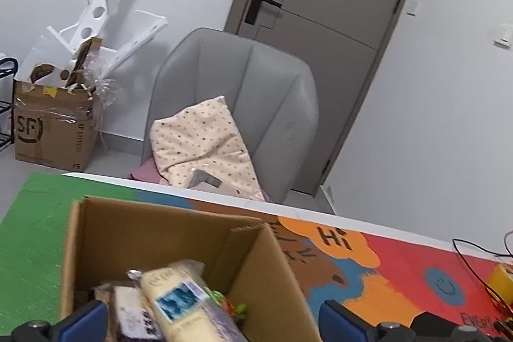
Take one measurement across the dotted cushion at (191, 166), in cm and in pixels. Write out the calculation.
Physical size ≈ 26.1 cm
Endpoints: (161, 178), (246, 146)
Size in pixels = sqrt((246 - 161)^2 + (178 - 146)^2) = 91 px
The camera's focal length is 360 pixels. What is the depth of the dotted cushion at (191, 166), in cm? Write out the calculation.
Depth = focal length * physical size / size in pixels = 360 * 26.1 / 91 = 103.3 cm
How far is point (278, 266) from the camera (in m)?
0.272
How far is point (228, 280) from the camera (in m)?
0.334
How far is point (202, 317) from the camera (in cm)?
23.2
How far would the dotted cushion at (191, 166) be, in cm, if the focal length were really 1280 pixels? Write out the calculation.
Depth = focal length * physical size / size in pixels = 1280 * 26.1 / 91 = 367.1 cm
